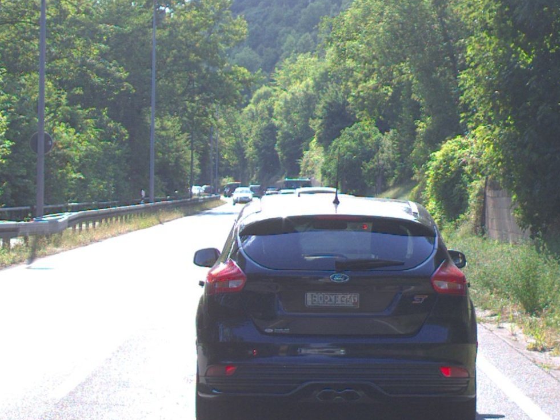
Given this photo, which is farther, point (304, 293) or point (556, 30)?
point (556, 30)

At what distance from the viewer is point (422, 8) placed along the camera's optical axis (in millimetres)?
72606

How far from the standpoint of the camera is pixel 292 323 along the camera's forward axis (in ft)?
38.0

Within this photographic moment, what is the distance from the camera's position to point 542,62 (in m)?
36.2

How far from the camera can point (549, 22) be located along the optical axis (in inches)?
1292

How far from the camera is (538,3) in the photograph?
3297 cm

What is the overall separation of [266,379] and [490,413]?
146 centimetres

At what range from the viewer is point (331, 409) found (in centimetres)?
1202

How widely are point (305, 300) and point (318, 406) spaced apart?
2.25ft

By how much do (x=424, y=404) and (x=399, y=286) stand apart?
0.71 meters

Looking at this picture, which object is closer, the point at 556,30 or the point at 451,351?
the point at 451,351

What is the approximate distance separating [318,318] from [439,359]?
75 cm

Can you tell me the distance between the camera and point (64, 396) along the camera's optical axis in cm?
1424

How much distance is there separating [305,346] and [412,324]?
68 centimetres

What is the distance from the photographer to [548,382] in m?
15.4

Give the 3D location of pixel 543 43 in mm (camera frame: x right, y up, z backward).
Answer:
(4745, 2985, -35167)

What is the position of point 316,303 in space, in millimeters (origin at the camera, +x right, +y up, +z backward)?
(219, -554, -11657)

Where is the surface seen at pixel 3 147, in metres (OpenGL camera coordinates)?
(-8.13, 1.83, -57.85)

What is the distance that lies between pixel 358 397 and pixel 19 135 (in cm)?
4988

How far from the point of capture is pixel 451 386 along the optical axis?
11506mm
